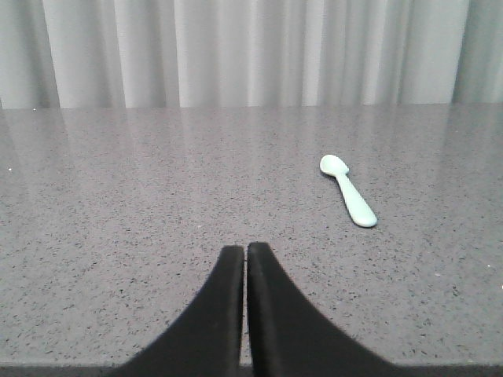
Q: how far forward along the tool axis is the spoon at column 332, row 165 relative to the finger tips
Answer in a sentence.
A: In the pointing direction, the distance still to close between the jaws and the spoon at column 332, row 165 is 34.2 cm.
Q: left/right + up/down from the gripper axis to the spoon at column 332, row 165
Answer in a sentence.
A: The alignment correction needed for the spoon at column 332, row 165 in the gripper's own frame is 11.6 cm right and 9.5 cm down.
